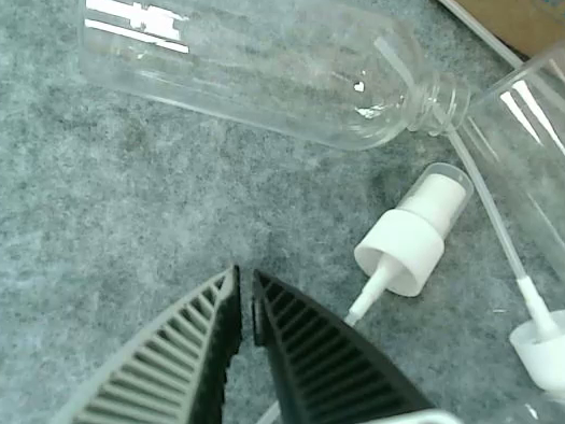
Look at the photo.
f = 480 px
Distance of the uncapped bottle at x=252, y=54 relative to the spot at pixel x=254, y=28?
approximately 11 mm
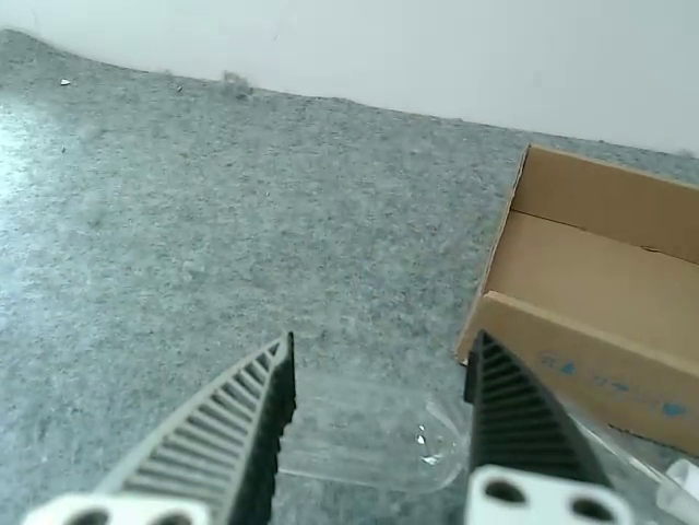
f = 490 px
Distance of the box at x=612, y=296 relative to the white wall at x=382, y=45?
approximately 279 mm
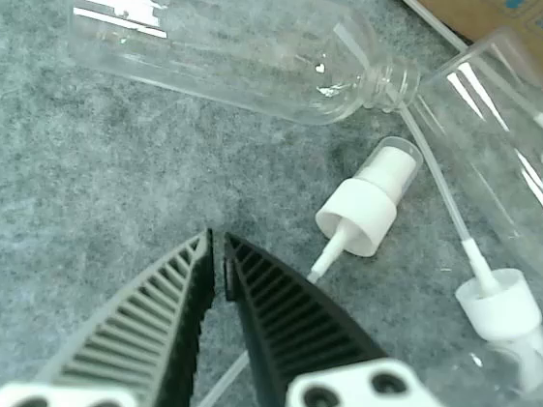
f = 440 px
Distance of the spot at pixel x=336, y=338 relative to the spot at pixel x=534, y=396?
approximately 109 mm
